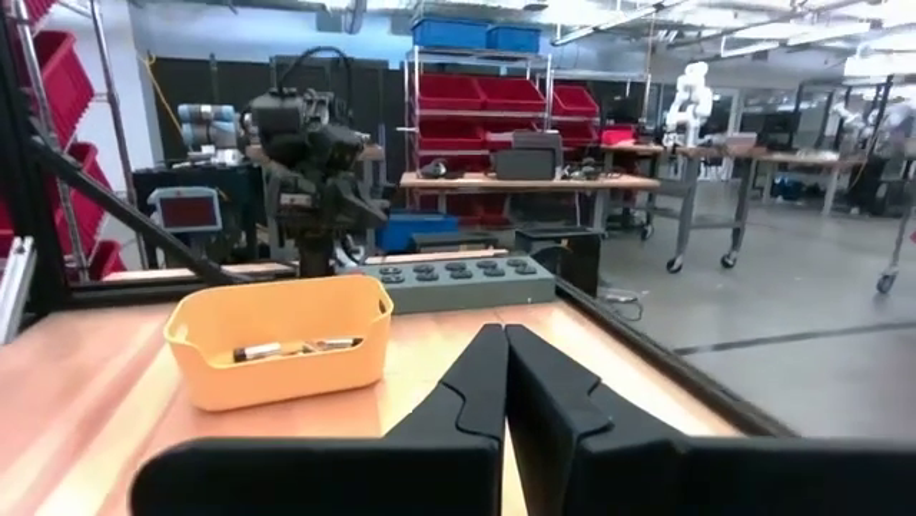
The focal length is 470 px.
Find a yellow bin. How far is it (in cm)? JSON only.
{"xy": [301, 310], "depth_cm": 53.2}
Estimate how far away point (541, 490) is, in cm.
7.6
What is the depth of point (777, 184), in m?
5.48
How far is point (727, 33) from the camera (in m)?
4.72
